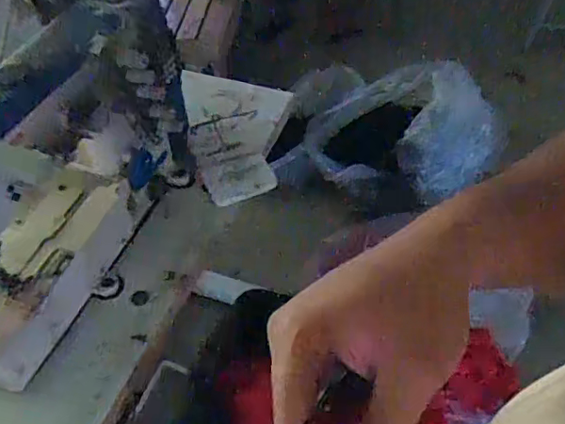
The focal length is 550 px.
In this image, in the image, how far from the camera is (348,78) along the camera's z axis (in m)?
1.779

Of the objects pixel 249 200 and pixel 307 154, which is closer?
pixel 249 200

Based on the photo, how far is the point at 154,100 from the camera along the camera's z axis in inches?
29.71

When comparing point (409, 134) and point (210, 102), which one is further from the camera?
point (409, 134)

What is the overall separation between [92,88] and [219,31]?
3.701ft

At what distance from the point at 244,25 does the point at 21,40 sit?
3.614 feet

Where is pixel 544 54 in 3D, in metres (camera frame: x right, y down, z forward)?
(0.721, -0.435, 1.477)

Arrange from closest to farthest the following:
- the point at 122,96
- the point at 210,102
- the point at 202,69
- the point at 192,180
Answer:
the point at 122,96, the point at 192,180, the point at 210,102, the point at 202,69

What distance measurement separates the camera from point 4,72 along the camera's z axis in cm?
60.4

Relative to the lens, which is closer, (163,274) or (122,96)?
(122,96)

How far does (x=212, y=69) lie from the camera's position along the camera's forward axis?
73.46 inches

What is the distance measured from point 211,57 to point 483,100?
0.882 m

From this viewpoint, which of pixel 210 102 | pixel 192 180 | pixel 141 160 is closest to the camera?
pixel 141 160

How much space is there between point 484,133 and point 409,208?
12.13 inches

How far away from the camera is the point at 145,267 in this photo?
833mm

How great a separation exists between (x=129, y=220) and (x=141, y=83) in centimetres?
22.0

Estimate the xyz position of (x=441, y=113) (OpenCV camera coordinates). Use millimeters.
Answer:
(456, -284, 1554)

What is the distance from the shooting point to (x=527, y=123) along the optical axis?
1.613m

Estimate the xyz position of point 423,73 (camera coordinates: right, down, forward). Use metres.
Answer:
(0.445, -0.441, 1.702)

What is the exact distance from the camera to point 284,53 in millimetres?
1932

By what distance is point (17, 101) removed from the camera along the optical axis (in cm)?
61.1

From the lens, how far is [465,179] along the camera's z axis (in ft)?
5.359

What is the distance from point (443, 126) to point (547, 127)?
0.342 metres
